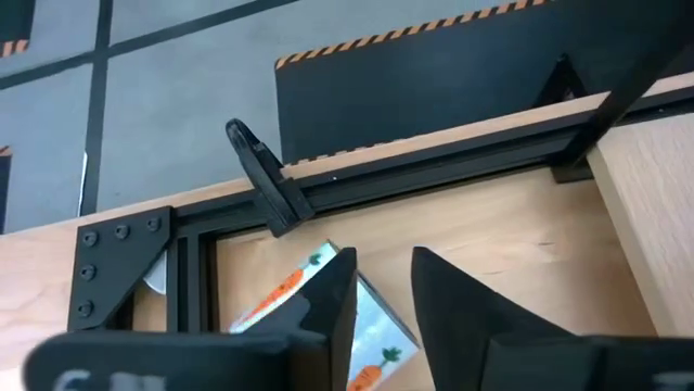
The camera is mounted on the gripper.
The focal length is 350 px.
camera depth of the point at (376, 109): 1265 millimeters
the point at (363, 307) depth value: 173 millimeters
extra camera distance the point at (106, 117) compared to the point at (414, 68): 255 millimeters
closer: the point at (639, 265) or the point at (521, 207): The point at (639, 265)
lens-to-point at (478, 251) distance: 196 millimeters
